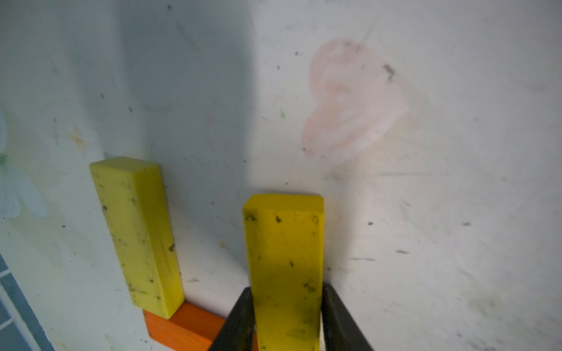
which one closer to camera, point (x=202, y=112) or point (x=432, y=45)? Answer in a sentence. Point (x=432, y=45) is the nearer one.
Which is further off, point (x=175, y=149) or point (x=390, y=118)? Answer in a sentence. Point (x=175, y=149) is deeper.
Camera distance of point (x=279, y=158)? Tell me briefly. 7.9 centimetres from the camera.
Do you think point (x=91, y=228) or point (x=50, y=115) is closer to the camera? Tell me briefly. Point (x=50, y=115), by the look of it.
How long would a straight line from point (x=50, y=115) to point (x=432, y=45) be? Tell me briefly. ~18.3 centimetres
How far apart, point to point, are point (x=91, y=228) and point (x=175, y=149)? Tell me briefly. Best guess: 10.9 centimetres.
